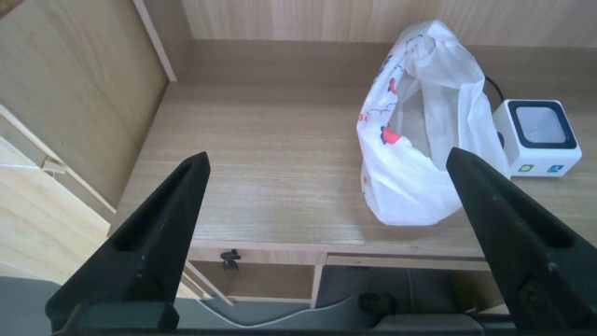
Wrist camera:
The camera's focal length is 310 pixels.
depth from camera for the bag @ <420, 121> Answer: The camera is 56.2 centimetres from the bag @ <420, 121>.
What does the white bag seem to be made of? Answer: It seems to be made of thin plastic.
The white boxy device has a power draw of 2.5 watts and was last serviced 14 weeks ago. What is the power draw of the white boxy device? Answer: 2.5 watts
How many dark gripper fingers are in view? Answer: There are two dark gripper fingers in view.
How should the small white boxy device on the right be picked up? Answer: Hold it gently by its sides and keep clear of the dark front panel.
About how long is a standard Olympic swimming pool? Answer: A standard Olympic swimming pool is 50 metres long.
